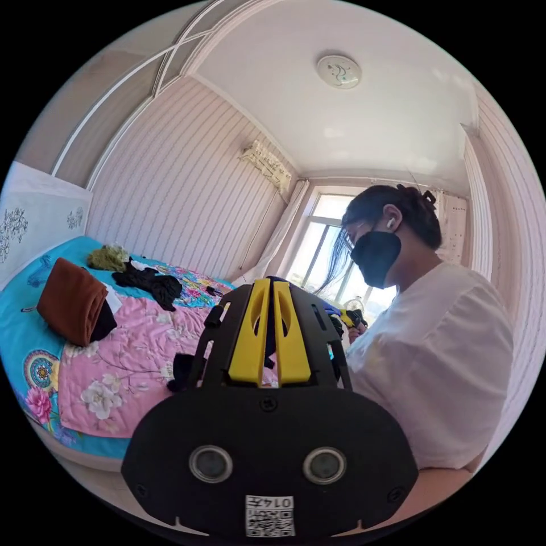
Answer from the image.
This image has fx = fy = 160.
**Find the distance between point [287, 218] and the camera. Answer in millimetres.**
2707

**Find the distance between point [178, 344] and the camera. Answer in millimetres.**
678

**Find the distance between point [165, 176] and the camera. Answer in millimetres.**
1460

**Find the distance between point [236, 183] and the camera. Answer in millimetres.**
2123

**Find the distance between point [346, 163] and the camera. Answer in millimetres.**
2050

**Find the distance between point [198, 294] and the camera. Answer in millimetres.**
1463

